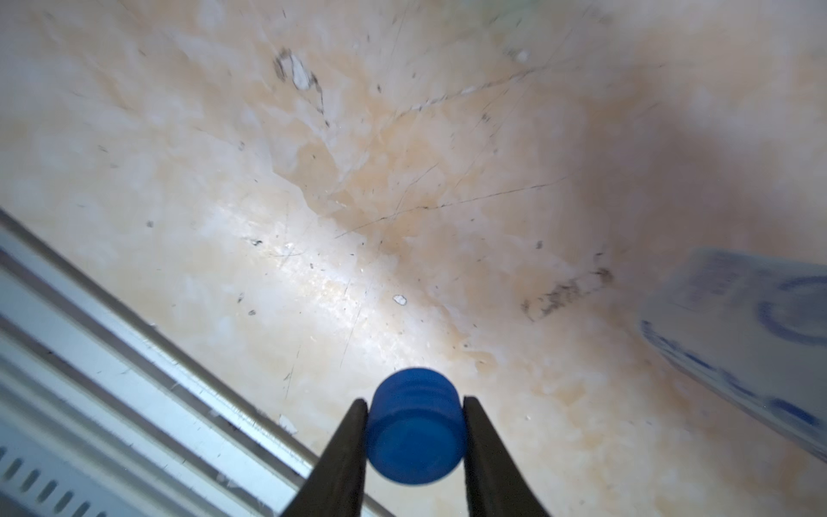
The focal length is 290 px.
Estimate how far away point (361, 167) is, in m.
0.160
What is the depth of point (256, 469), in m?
0.182
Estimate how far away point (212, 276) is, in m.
0.164
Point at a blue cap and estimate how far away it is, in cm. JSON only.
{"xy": [415, 417], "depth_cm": 8.0}
